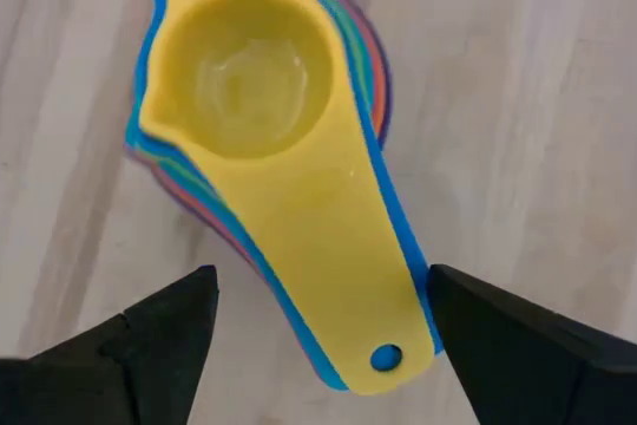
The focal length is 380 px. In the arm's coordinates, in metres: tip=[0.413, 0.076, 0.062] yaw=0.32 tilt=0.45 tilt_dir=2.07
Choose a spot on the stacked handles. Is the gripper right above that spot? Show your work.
Stacked handles: pixel (360, 296)
Going straight down, the gripper lands at: (321, 281)
Offset right in the picture ≈ 0.010 m
Offset up in the picture ≈ -0.004 m
Picture right, in the arm's axes = (cos(yaw), sin(yaw)) = (cos(0.32), sin(0.32)) = (0.949, 0.315)
Picture up, in the arm's axes = (-sin(yaw), cos(yaw)) = (-0.315, 0.949)
Move = offset right · picture right + offset up · picture up = 0.010 · (0.949, 0.315) + (-0.004) · (-0.315, 0.949) = (0.011, -0.001) m
Target = tip + move = (0.413, 0.076) + (0.011, -0.001) = (0.424, 0.075) m
Length of the move = √(0.011² + (-0.001)²) = 0.011 m
Lined up (within 0.02 m)? 0.011 < 0.02, so yes
